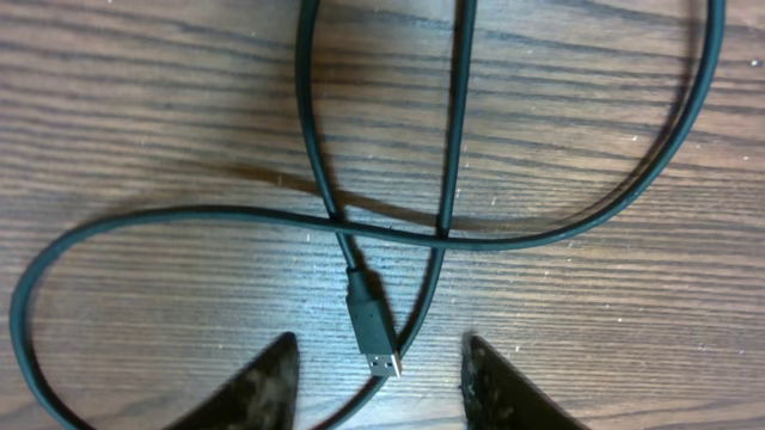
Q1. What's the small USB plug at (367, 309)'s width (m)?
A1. around 0.014 meters

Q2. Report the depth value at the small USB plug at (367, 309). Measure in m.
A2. around 0.140 meters

